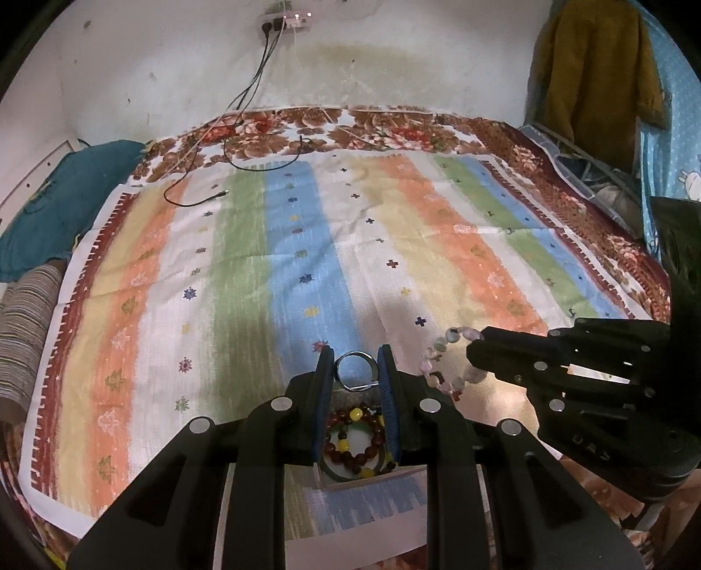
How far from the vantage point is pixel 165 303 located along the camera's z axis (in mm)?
343

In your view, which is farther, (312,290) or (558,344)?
(312,290)

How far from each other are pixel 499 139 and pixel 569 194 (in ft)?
1.245

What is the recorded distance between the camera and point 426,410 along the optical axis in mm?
75

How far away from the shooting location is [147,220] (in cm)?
48.2

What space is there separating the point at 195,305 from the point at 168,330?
0.057m

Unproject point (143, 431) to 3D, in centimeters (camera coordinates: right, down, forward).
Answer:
(-25.9, 17.4, 21.8)

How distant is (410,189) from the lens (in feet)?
2.022

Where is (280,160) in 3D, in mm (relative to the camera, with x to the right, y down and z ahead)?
(-212, -364, 678)

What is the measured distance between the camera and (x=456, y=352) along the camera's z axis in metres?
0.342

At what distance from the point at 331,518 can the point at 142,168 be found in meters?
1.019

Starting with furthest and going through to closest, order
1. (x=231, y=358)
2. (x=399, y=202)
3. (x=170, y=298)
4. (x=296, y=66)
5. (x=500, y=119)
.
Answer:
(x=500, y=119) → (x=296, y=66) → (x=399, y=202) → (x=170, y=298) → (x=231, y=358)

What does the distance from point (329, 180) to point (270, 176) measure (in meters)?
0.153

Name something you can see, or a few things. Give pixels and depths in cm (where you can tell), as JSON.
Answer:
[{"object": "box", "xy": [372, 476], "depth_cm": 23.0}, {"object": "ring", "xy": [355, 371]}, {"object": "pale bead bracelet", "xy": [442, 364]}]

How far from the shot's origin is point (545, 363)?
10.6 centimetres

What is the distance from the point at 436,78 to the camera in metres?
0.817

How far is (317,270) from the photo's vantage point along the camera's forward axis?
42.1 centimetres

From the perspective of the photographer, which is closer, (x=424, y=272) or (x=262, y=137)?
(x=424, y=272)
